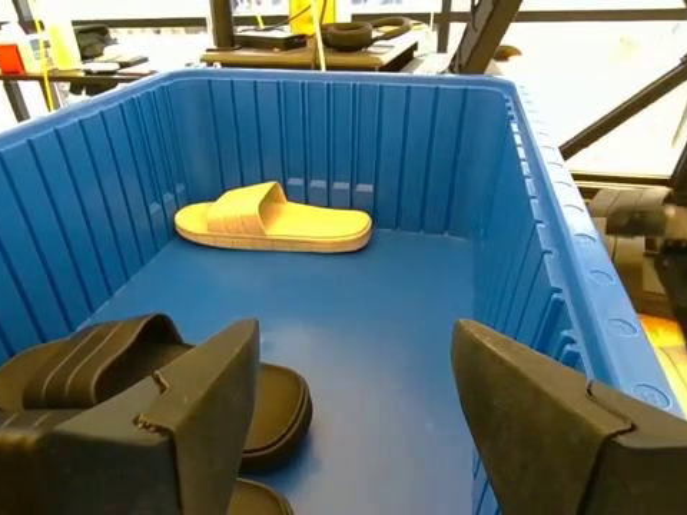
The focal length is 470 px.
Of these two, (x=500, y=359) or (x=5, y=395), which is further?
(x=5, y=395)

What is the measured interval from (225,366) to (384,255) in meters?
0.506

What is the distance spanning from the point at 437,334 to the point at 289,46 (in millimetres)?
908

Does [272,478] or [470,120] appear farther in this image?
[470,120]

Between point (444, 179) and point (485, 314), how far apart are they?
243 millimetres

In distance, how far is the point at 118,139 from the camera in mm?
483

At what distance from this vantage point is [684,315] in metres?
0.357

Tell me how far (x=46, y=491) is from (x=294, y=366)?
1.278 feet

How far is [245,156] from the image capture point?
61.7cm

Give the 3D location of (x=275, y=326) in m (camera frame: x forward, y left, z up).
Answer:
(0.462, 0.069, -0.070)

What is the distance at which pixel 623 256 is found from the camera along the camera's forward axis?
1.677 ft

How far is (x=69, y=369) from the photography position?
12.78 inches

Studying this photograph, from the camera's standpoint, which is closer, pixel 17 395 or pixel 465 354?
pixel 465 354

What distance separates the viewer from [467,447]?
346 mm

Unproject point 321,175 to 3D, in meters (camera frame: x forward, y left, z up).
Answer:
(0.611, 0.030, 0.108)

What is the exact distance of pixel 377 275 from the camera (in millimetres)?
541

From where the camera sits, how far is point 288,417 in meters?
0.331
